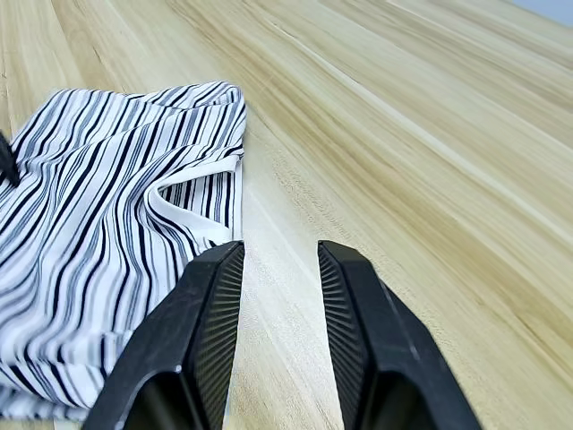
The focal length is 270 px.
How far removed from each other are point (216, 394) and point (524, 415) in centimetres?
18.7

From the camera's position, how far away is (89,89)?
1.024 feet

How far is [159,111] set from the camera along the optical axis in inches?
11.11

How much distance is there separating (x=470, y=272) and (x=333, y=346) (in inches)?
6.85

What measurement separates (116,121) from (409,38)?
16.83 inches

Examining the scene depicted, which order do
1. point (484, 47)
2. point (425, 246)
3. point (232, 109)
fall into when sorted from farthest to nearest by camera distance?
point (484, 47), point (232, 109), point (425, 246)

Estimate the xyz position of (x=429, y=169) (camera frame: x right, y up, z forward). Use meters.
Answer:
(0.138, 0.058, 0.263)

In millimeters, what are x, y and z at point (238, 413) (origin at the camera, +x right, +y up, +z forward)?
(-26, -100, 148)

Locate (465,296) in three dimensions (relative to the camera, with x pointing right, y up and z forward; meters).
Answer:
(0.126, -0.046, 0.192)

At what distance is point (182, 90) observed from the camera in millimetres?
307

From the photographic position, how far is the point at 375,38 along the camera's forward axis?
41.1 centimetres

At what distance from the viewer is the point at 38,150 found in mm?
249

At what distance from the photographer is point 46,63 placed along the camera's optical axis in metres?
0.346

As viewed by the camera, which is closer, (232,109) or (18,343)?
(18,343)

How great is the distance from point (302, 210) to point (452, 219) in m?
0.127

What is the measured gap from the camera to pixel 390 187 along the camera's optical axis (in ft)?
0.813

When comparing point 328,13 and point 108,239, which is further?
point 328,13

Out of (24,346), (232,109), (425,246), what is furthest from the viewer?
(232,109)

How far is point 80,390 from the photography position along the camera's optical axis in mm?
144

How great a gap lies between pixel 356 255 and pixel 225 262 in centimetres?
3.8

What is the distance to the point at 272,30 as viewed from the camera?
0.413m

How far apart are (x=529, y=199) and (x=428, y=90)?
0.584ft

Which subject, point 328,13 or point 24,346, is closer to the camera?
point 24,346
